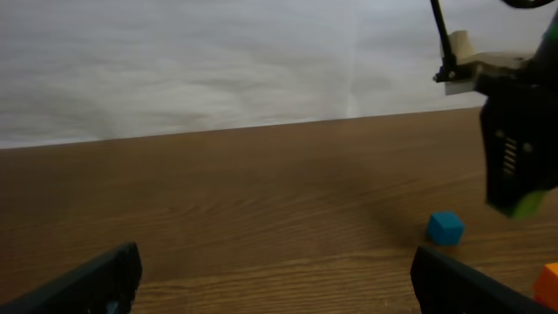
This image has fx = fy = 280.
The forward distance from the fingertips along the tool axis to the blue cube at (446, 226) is 18.7 centimetres.
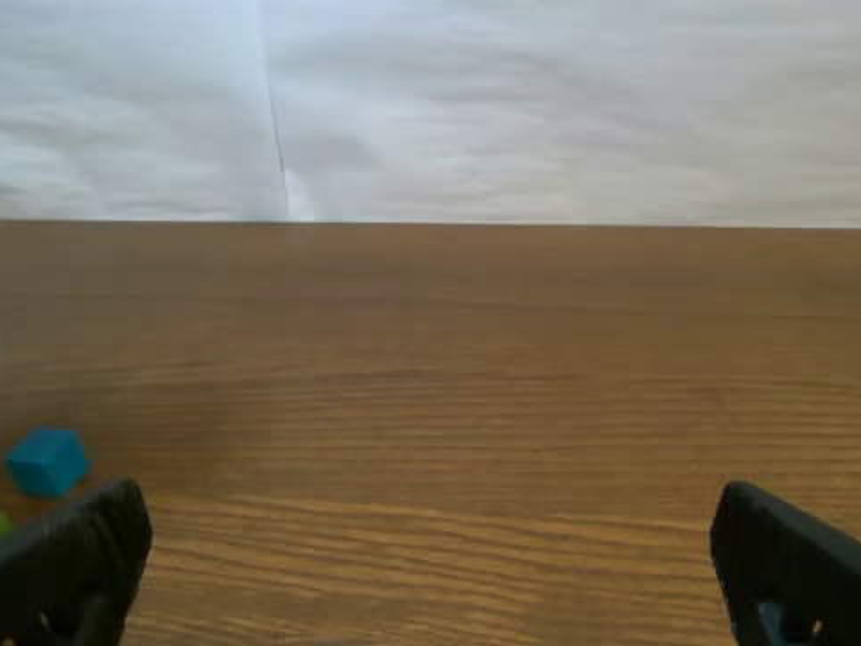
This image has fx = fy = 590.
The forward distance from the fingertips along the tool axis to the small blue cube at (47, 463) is 16.9 centimetres.
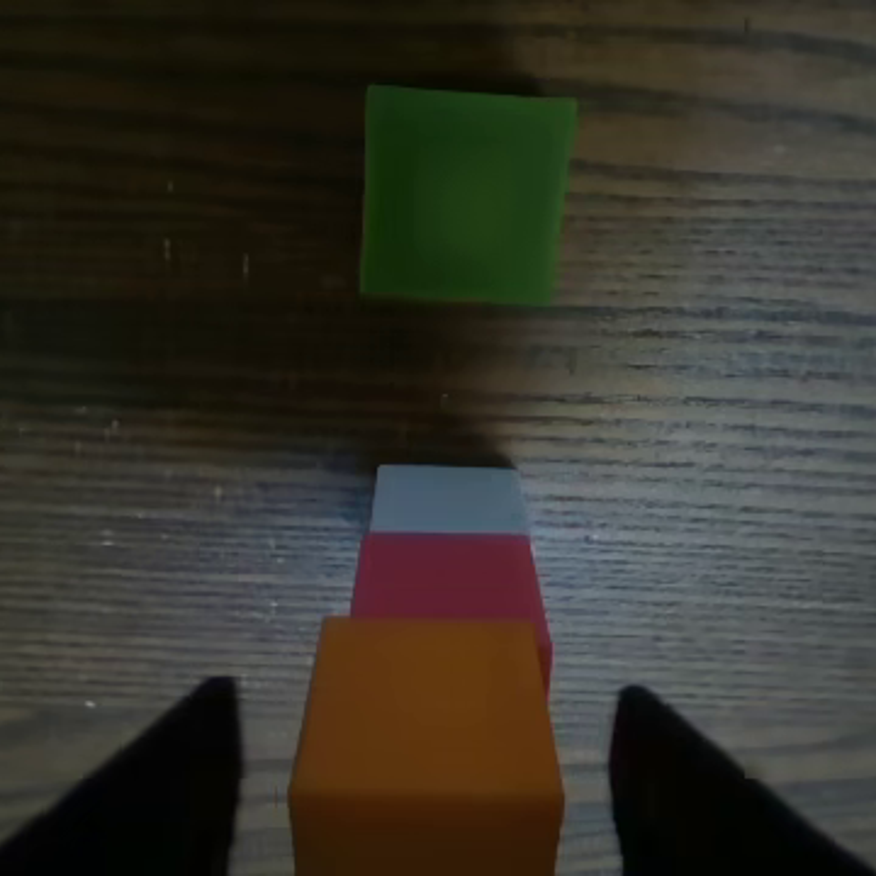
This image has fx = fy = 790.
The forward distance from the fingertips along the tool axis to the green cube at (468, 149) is 3.5 centimetres.
